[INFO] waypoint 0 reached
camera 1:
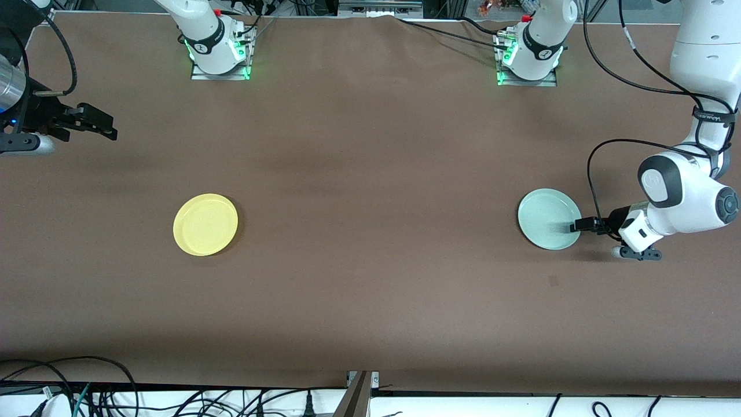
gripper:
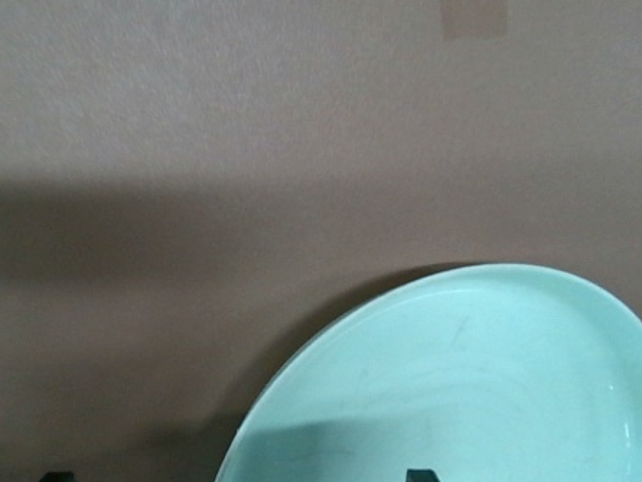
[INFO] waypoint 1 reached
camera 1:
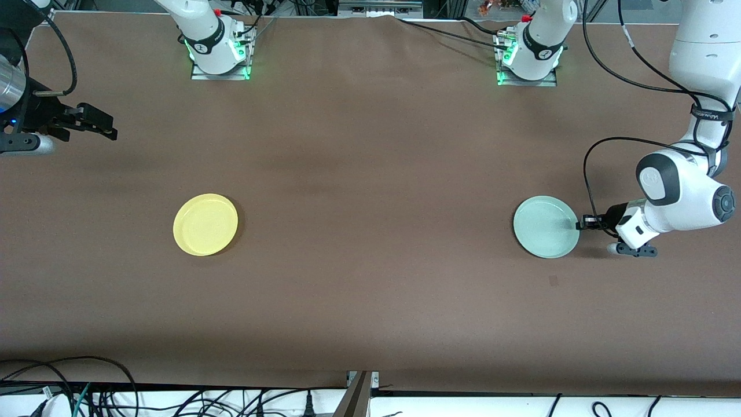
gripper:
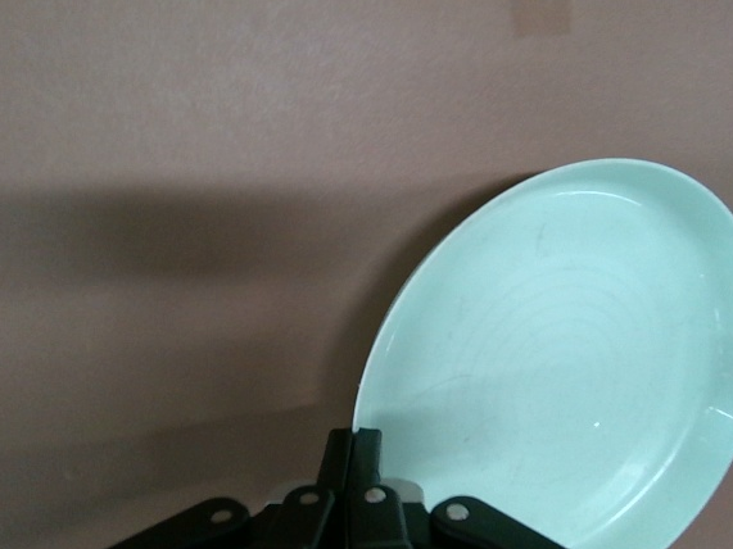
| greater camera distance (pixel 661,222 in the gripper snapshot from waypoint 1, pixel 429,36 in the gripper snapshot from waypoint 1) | Pixel 661,222 in the gripper snapshot from waypoint 1 |
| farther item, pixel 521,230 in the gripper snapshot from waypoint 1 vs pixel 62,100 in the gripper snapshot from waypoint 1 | Pixel 521,230 in the gripper snapshot from waypoint 1 |
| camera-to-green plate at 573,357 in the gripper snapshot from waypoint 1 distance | 0.193 m |
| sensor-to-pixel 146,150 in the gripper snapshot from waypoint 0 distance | 0.150 m |
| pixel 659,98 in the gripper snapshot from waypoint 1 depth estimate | 0.184 m |
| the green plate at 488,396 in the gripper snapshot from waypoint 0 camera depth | 0.202 m |
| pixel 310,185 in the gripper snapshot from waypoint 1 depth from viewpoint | 0.160 m |
